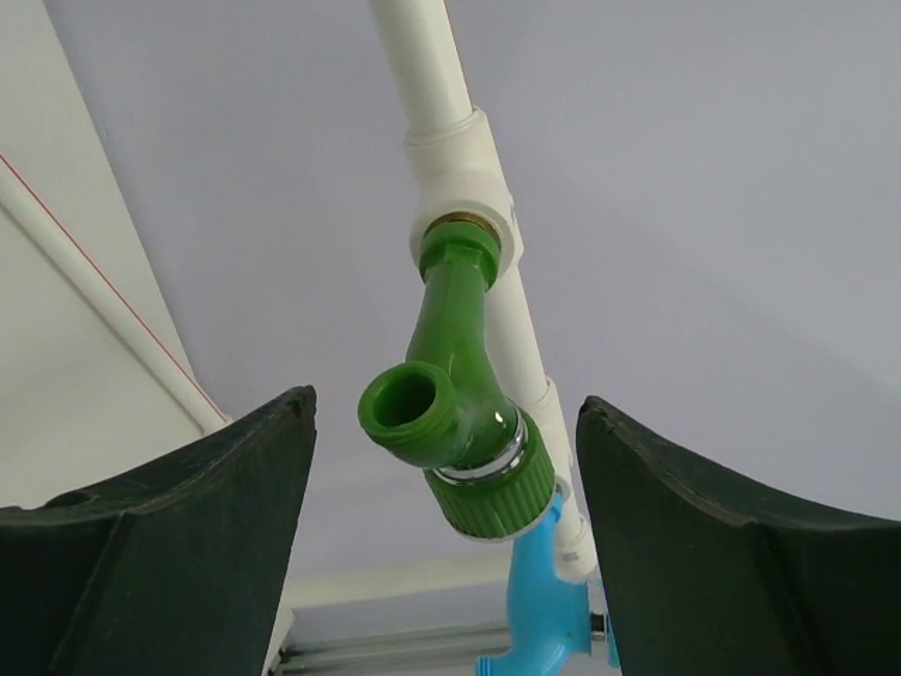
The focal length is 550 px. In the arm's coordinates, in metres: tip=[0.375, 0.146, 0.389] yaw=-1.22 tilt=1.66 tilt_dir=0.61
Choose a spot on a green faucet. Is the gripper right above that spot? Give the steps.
Green faucet: at (437, 409)
Spot straight below the gripper: (442, 403)
Error right in the image ≈ -0.016 m
Error up in the image ≈ -0.022 m
Image right, in the arm's axes = (cos(yaw), sin(yaw)) = (cos(-1.22), sin(-1.22)) = (0.344, -0.939)
Image up, in the arm's axes = (-sin(yaw), cos(yaw)) = (0.939, 0.344)
Move = error right × image right + error up × image up = -0.016 × (0.344, -0.939) + (-0.022) × (0.939, 0.344) = (-0.026, 0.007) m
New position = tip + move = (0.375, 0.146) + (-0.026, 0.007) = (0.349, 0.153) m
Distance to move = √((-0.026)² + 0.007²) = 0.027 m
Lined up (within 0.02 m)? 0.027 ≥ 0.02, so no
